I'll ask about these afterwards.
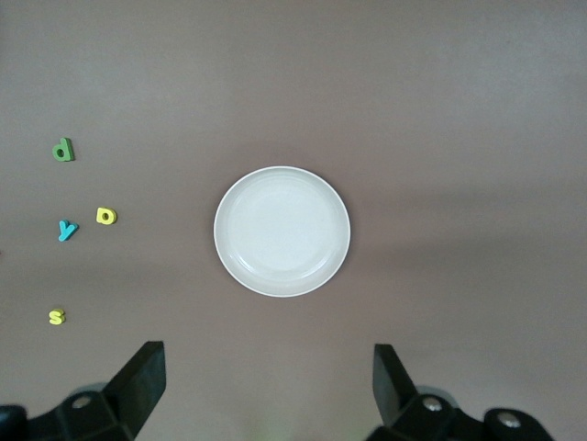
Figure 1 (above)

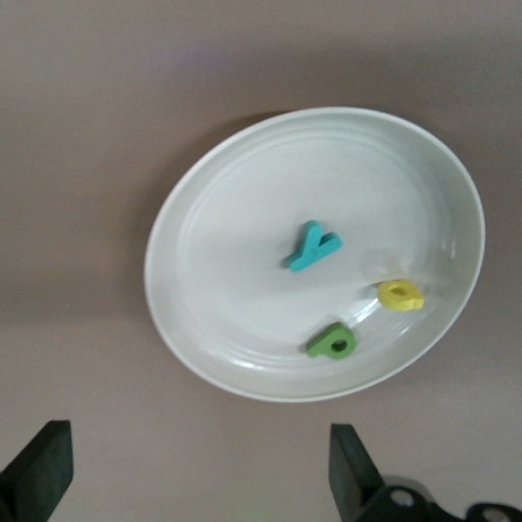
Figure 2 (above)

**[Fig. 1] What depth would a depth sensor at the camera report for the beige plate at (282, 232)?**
Estimated at 21.1 inches.

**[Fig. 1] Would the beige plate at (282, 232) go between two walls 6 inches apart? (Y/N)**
N.

